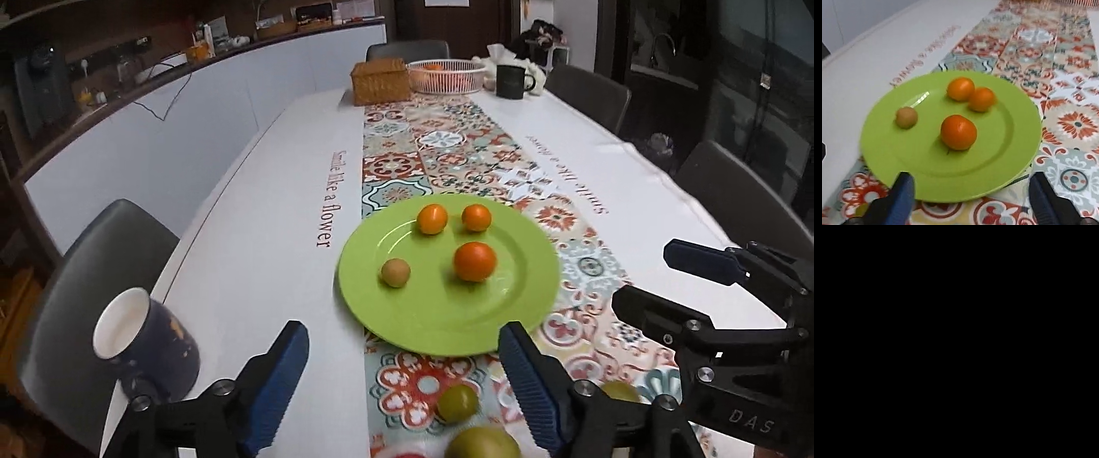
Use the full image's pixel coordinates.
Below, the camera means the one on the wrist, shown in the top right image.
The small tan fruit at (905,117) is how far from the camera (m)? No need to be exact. 0.29 meters
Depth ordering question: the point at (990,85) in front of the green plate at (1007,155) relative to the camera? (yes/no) no
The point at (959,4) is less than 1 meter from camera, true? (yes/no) yes
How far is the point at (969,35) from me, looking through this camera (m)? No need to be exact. 0.52 meters
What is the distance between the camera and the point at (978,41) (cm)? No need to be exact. 49 centimeters
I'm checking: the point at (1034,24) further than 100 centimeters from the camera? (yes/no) no
